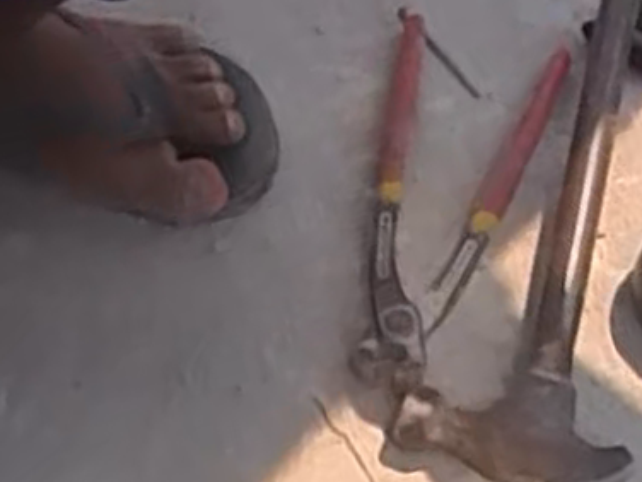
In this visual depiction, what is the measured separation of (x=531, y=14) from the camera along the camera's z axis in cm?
66.9

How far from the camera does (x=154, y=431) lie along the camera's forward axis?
0.539 metres

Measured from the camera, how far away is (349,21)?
0.676 m

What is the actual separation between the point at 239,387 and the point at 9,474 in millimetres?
103

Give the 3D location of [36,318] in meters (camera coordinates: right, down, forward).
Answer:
(-0.130, 0.035, 0.566)

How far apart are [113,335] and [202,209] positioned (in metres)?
0.072

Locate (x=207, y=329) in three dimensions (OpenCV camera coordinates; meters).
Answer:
(-0.052, 0.039, 0.566)

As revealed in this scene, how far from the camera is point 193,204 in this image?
585 millimetres

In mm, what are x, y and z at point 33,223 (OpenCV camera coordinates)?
(-137, -9, 589)

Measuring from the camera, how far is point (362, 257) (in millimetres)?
590

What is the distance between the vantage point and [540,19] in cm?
66.6

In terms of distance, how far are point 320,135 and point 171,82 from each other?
0.083 m

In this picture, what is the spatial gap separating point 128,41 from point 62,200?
87mm

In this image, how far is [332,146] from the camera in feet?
2.064

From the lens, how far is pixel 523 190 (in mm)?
615

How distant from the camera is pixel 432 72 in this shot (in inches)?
25.77

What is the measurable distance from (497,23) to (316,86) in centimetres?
10.6

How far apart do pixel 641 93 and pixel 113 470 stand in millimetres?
324
